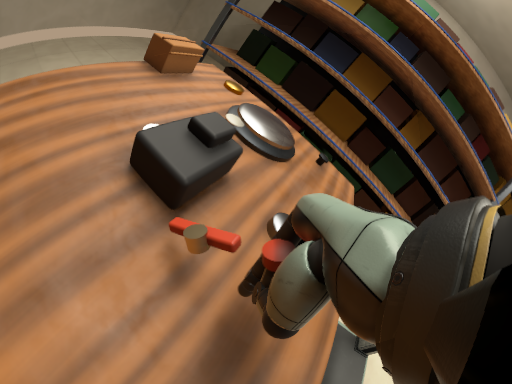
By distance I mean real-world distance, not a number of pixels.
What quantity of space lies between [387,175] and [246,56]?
1917 mm

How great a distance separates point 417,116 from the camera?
1489 mm

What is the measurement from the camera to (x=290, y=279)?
8.6 centimetres

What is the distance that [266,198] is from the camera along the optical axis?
1.144 feet

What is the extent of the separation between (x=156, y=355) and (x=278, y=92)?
6.310 feet

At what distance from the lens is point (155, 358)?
126 millimetres

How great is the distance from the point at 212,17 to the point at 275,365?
4677mm

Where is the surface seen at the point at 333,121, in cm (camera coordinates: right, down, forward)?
(74.6, -67.8, 188.6)

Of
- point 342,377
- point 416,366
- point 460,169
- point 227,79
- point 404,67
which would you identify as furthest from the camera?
point 460,169

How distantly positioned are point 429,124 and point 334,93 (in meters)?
0.979

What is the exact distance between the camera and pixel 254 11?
9.150 feet

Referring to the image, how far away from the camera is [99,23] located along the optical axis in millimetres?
2035

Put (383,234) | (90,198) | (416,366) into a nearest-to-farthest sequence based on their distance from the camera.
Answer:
(416,366)
(383,234)
(90,198)

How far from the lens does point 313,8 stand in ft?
4.859

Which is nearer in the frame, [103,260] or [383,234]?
[383,234]

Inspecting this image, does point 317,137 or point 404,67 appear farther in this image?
point 317,137

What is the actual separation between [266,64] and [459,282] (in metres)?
2.255

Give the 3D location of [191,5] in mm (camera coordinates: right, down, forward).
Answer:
(-1338, -3869, 3087)

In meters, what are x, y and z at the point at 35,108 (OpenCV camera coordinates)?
(-0.322, -0.122, 0.173)

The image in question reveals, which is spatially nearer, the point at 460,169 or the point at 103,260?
the point at 103,260

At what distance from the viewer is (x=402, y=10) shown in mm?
1002

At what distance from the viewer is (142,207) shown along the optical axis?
0.696ft

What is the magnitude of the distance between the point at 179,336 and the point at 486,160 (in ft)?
8.912
